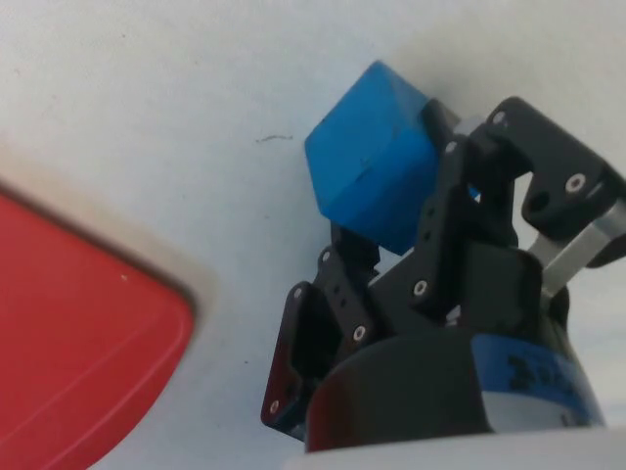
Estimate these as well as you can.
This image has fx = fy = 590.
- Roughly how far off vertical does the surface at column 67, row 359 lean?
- Approx. 88°
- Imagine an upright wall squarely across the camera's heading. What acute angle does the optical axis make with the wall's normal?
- Approx. 48°
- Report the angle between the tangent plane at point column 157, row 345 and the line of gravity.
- Approx. 40°
